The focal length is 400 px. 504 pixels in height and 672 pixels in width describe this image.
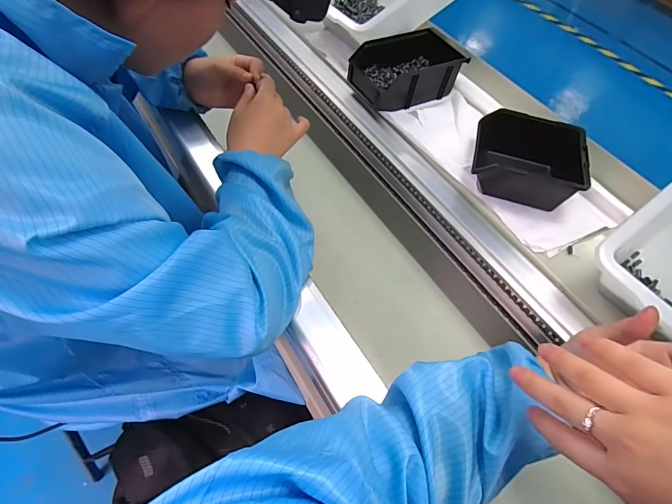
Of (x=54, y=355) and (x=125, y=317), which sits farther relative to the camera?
(x=54, y=355)

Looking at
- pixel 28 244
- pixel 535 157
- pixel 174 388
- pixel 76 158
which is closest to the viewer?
pixel 28 244

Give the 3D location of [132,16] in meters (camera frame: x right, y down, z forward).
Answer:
(-0.162, -0.188, 0.315)

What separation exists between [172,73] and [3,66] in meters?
0.308

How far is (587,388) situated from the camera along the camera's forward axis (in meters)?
0.231

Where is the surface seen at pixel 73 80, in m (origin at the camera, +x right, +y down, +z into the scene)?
(-0.188, -0.123, 0.283)

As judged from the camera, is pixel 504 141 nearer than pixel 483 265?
No

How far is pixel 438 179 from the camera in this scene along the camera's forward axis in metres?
0.554

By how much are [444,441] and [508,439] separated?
0.152 feet

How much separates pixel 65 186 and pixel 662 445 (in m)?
0.355

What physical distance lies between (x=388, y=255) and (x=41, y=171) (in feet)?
1.513

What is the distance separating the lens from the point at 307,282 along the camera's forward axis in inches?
17.57

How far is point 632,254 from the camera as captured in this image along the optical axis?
0.477 metres

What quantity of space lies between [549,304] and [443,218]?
16.1cm

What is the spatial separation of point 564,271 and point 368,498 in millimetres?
382

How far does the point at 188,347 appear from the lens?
0.320m

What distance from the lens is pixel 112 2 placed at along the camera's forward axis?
301 millimetres

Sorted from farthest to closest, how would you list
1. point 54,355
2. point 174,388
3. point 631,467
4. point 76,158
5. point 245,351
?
point 174,388, point 54,355, point 245,351, point 76,158, point 631,467

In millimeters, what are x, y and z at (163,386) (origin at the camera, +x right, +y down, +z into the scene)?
(-227, 177, 518)

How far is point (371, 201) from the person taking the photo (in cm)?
65.5

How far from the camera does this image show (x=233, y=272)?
0.330 meters

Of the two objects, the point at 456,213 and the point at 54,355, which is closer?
the point at 54,355

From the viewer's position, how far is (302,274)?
16.39 inches
